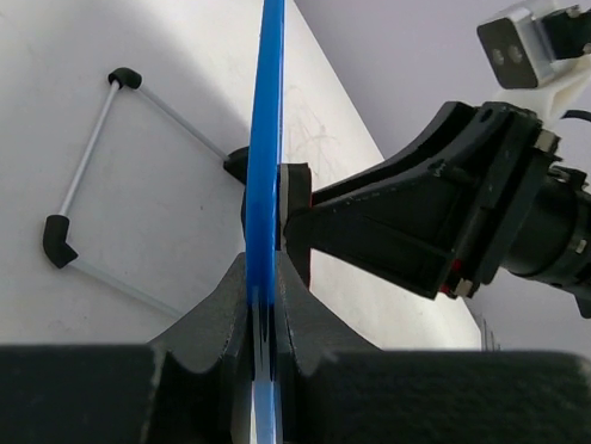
Query: I'd like to know which is nearer the camera: the spot at pixel 303,150 or the spot at pixel 459,152. Answer in a sentence.
Result: It looks like the spot at pixel 459,152 is nearer.
Query: Tell me if the spot at pixel 99,129 is nearer to the camera than 20 centimeters.
Result: No.
Query: Which has the larger distance to the camera, the spot at pixel 423,238 or the spot at pixel 559,424? Answer in a sentence.
Result: The spot at pixel 423,238 is the farther one.
